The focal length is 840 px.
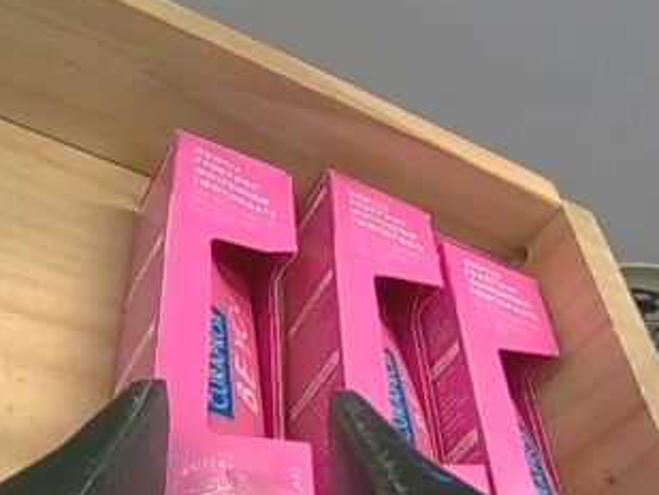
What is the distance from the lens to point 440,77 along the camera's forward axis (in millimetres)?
601

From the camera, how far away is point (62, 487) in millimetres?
91

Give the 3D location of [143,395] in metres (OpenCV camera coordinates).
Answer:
(-0.030, 0.024, 0.132)

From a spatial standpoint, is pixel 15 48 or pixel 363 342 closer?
pixel 363 342

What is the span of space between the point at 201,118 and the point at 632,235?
1.845ft

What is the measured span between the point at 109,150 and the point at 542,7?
413 mm

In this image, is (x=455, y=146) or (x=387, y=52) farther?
(x=387, y=52)

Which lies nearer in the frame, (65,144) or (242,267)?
(242,267)

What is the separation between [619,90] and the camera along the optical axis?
2.091ft

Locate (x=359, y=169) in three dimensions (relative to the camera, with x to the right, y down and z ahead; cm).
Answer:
(0.9, -2.4, 26.6)

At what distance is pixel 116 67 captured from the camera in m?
0.24

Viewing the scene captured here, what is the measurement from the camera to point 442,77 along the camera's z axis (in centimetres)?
60.1

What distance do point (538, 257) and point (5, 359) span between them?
172 millimetres

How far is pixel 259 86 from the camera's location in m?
0.24

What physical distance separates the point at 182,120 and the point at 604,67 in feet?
1.48

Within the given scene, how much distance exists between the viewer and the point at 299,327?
0.22 metres

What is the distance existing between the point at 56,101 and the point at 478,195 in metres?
0.13

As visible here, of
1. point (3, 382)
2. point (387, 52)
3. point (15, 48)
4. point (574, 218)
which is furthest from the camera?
point (387, 52)

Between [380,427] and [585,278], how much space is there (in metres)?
0.15

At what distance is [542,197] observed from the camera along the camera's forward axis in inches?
10.99

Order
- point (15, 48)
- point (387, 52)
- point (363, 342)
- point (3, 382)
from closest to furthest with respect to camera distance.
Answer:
point (3, 382) < point (363, 342) < point (15, 48) < point (387, 52)

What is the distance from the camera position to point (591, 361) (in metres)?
0.24

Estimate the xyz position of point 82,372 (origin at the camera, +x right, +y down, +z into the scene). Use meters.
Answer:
(-0.059, 0.030, 0.195)
